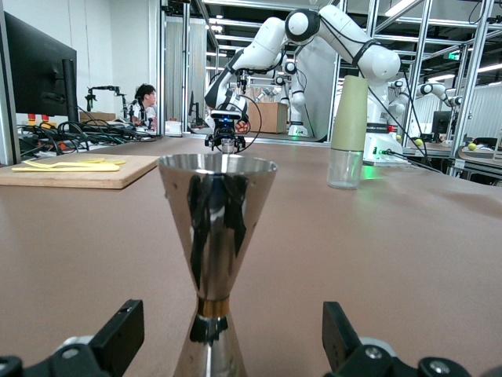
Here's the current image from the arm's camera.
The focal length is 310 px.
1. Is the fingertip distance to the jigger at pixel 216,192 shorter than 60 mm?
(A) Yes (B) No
(B)
